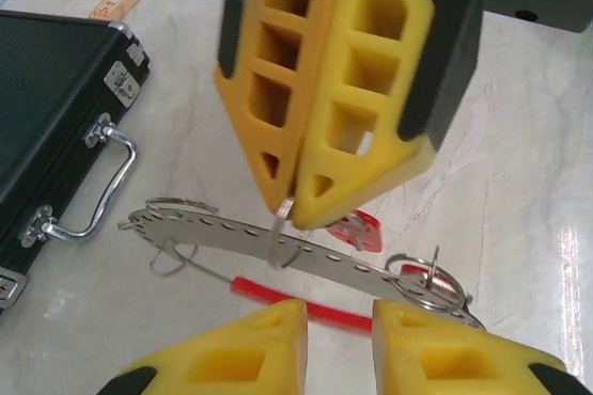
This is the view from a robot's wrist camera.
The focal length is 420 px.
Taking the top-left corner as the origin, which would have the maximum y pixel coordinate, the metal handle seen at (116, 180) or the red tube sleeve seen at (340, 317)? The red tube sleeve
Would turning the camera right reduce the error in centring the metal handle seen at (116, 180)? No
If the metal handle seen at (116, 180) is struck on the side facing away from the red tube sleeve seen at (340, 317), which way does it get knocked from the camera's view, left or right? Right
